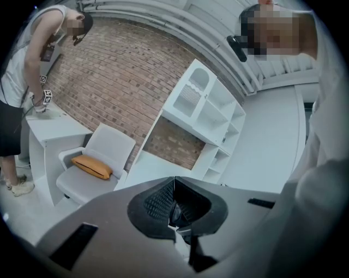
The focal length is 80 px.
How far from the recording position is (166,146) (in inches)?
38.03

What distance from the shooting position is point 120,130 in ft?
2.601

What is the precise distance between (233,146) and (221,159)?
230 millimetres

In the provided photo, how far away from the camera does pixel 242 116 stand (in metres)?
0.965

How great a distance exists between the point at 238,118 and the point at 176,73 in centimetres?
106.5

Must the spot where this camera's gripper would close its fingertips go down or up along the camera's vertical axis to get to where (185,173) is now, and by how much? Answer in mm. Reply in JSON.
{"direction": "down", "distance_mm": 362}

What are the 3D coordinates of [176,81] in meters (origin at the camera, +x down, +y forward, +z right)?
(-0.704, 0.904, 0.034)

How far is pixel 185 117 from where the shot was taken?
65.0 centimetres

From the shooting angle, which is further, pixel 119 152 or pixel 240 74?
pixel 240 74

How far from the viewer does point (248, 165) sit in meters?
0.859

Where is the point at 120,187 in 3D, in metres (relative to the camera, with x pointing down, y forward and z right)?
(0.370, 0.492, -0.389)

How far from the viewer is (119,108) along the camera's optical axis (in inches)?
29.99

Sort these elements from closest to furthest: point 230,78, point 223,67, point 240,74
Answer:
point 240,74, point 223,67, point 230,78

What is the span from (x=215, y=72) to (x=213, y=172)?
1565mm

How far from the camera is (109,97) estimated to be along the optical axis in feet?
2.324

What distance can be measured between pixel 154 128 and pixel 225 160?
957 millimetres

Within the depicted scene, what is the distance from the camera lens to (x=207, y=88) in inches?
26.80

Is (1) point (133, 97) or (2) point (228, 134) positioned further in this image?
(2) point (228, 134)

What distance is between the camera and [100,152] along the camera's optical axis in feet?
2.135

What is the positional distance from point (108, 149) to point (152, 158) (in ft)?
1.538

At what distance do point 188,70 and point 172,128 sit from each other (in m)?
0.630

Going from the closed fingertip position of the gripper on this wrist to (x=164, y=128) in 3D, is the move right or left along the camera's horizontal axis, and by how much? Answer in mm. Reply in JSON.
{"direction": "left", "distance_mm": 114}

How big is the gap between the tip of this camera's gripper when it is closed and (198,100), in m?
0.719

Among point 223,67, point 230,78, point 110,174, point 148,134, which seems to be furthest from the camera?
point 230,78

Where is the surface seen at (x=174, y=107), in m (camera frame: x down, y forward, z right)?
(-0.242, 0.629, 0.009)

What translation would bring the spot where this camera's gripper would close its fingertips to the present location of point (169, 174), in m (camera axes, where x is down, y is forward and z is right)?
(0.294, 0.634, -0.044)
